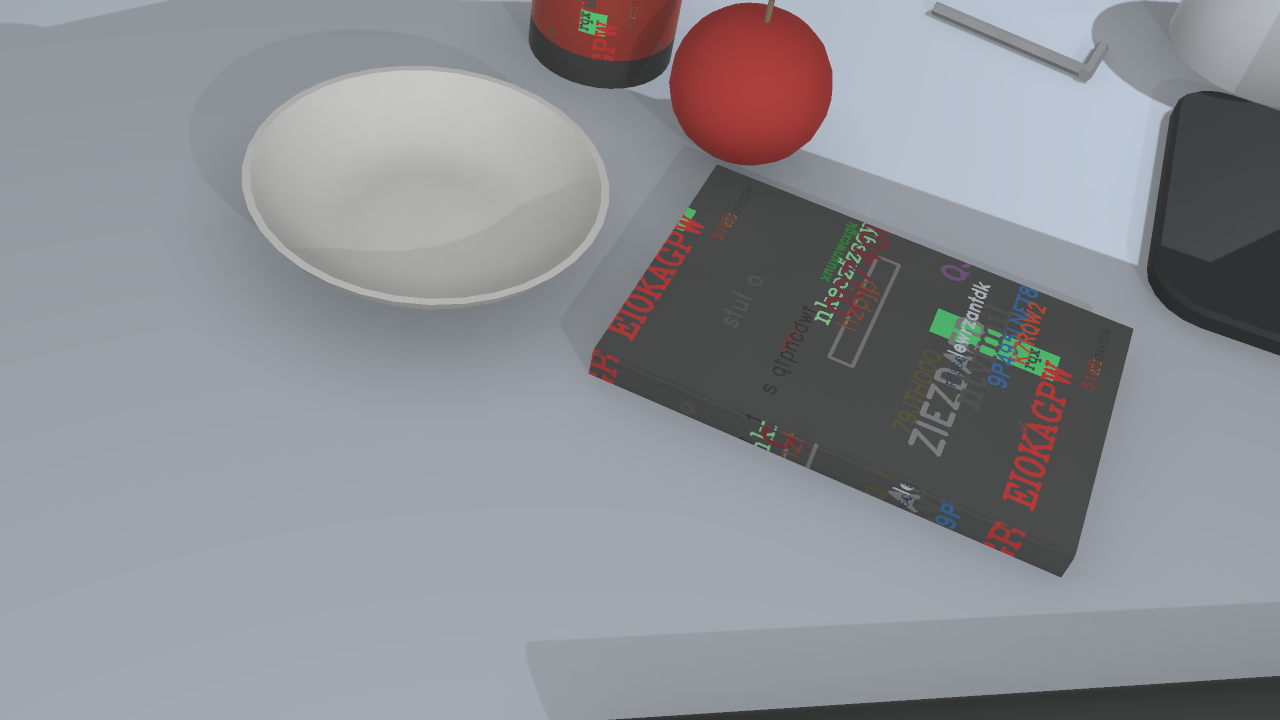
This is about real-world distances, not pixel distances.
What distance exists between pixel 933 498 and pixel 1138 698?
0.304ft

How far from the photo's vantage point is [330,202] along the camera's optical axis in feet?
1.73

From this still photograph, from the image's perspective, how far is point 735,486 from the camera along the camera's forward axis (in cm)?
46.9

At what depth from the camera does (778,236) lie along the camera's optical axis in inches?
21.28

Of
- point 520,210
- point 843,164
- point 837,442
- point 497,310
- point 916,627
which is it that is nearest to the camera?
point 916,627

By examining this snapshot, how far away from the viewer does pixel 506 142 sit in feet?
1.83

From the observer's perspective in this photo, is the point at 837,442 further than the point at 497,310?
No

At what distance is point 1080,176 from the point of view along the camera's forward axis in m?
0.62

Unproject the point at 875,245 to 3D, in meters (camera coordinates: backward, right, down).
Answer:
(-0.545, 0.094, -0.046)

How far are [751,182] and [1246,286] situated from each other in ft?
0.69

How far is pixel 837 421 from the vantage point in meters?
0.48

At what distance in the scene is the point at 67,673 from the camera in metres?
0.39

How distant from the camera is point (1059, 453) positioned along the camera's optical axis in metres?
0.48

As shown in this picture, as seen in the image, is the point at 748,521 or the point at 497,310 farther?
the point at 497,310

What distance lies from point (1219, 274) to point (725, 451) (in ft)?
0.79

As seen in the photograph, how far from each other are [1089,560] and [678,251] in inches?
7.37

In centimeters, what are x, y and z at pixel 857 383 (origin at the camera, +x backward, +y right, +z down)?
(-49.3, 7.9, 0.8)
